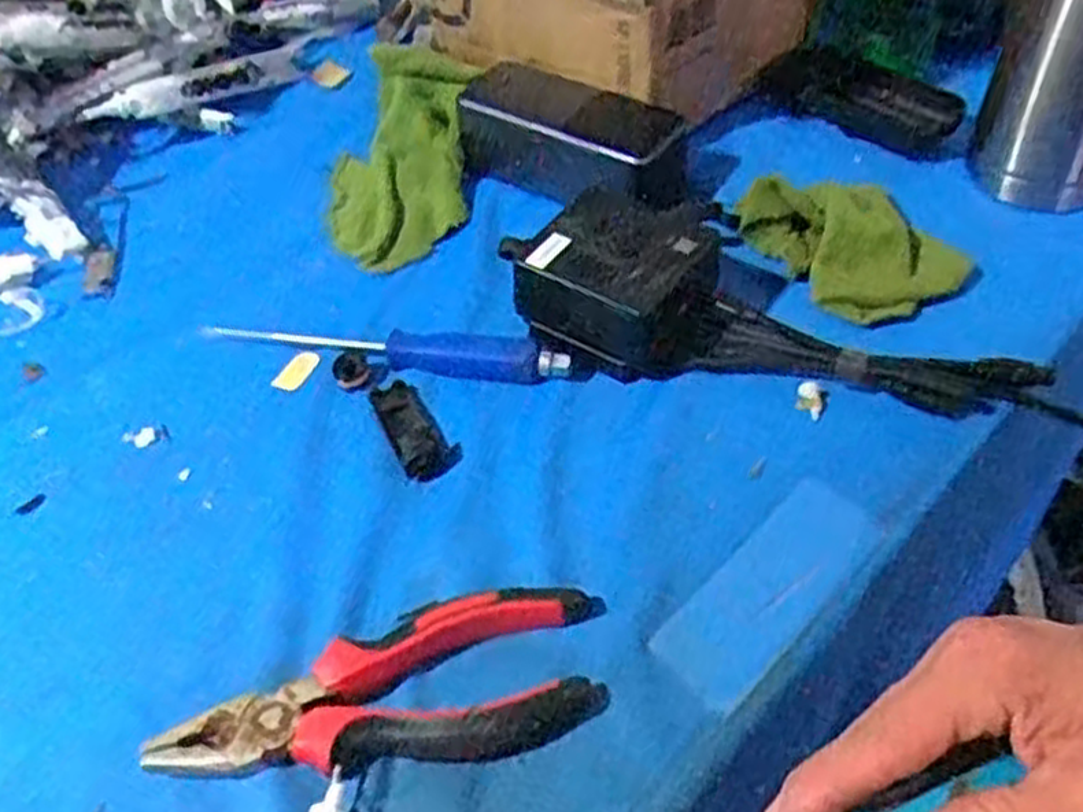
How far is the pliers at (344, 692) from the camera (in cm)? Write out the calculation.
Edge pixels: (142, 745), (610, 698)
True size across the view ≈ 17.3 cm
Size in pixels = √((610 − 142)² + (745 − 698)²) = 470 px
Focal length ≈ 1010 px
Distance = focal length × true size / size in pixels = 1010 × 17.3 / 470 = 37.2 cm
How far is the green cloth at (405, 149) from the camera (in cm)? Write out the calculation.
Edge pixels: (405, 44), (386, 273)
True size across the view ≈ 13.7 cm
Size in pixels = √((405 − 386)² + (273 − 44)²) = 230 px
Distance = focal length × true size / size in pixels = 1010 × 13.7 / 230 = 60.2 cm
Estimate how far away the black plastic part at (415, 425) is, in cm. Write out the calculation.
Edge pixels: (391, 382), (441, 476)
True size across the view ≈ 4.9 cm
Size in pixels = √((441 − 391)² + (476 − 382)²) = 106 px
Distance = focal length × true size / size in pixels = 1010 × 4.9 / 106 = 46.7 cm
